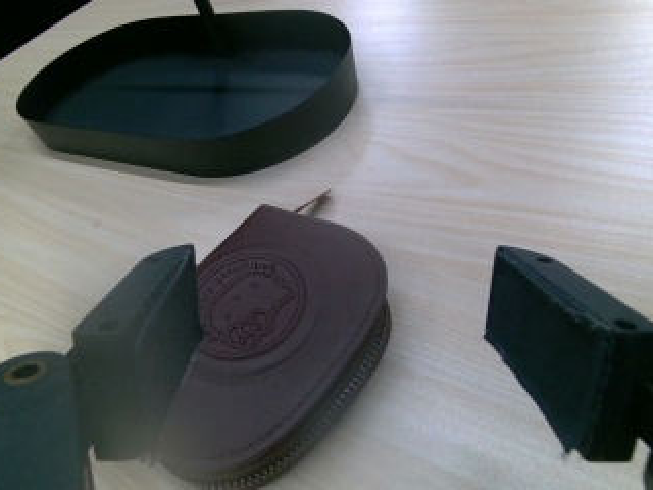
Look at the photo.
Depth reading at the point at 437,350? Use inches.
6.7 inches
Work out how far the point at 160,121 is from the camera's viewpoint. Use inches.
12.9 inches
How far back from the lens is the point at 262,262? Use inches.
7.1 inches
Which of these two is further from the camera: the point at 225,52, the point at 127,172?
the point at 225,52
Is distance camera to the point at 325,468 smaller than 2.4 inches?
no
